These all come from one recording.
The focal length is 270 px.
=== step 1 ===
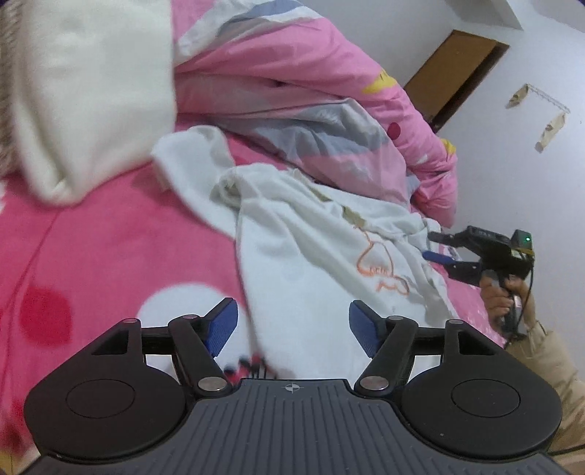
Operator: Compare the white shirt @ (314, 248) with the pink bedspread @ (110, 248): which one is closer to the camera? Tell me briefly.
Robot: The pink bedspread, by the look of it.
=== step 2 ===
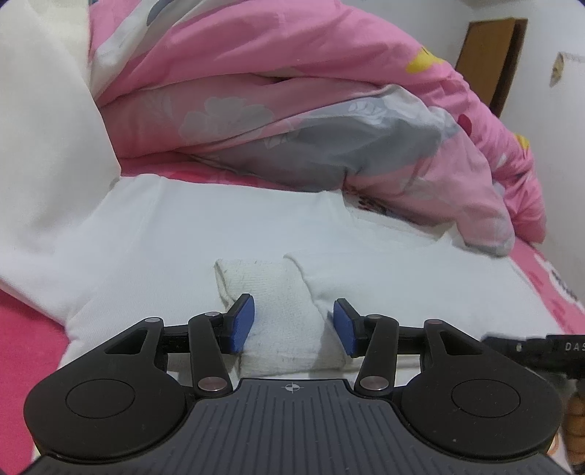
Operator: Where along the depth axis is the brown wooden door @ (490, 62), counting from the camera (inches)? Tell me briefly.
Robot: Maybe 56.5 inches.
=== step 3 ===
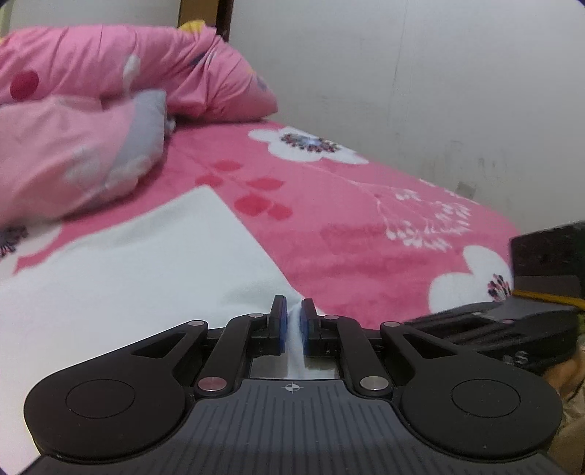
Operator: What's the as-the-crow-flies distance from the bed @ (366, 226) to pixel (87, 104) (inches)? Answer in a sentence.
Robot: My estimate is 16.9 inches.
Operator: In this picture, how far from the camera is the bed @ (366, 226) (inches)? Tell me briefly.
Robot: 11.4 inches from the camera.
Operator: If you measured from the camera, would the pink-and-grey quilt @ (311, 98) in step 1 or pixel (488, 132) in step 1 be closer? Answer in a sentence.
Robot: The pink-and-grey quilt @ (311, 98) in step 1 is nearer the lens.
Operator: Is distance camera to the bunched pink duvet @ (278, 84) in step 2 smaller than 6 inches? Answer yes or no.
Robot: No.
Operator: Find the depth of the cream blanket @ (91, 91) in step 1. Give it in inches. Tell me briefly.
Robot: Close to 6.6 inches.
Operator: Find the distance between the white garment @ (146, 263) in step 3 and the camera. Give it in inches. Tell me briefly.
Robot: Somewhere near 6.7 inches.
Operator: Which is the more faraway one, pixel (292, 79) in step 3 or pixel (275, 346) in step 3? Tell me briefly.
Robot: Pixel (292, 79) in step 3, I'd say.
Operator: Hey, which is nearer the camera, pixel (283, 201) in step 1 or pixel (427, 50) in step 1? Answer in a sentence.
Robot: It's pixel (283, 201) in step 1.
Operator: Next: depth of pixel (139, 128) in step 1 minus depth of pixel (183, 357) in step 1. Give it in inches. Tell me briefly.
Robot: 6.9 inches.
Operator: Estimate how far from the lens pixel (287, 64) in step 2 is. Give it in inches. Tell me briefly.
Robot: Somewhere near 9.9 inches.
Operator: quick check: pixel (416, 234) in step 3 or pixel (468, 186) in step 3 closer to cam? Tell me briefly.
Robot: Pixel (416, 234) in step 3.
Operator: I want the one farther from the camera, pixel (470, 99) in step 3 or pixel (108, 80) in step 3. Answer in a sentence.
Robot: Pixel (470, 99) in step 3 is further.
